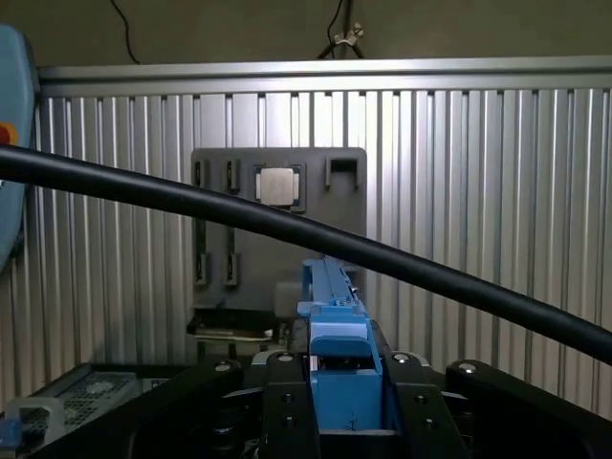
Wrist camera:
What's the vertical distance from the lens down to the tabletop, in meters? 0.451
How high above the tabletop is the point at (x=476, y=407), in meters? 0.354
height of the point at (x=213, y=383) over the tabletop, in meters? 0.359
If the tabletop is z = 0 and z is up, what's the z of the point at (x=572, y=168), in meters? 0.000
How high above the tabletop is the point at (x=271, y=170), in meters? 0.018
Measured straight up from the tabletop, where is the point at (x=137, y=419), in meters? 0.376
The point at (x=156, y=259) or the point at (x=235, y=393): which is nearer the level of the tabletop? point at (x=156, y=259)
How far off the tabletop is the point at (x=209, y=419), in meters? 0.359
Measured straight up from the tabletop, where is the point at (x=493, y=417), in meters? 0.357
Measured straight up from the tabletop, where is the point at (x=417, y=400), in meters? 0.365
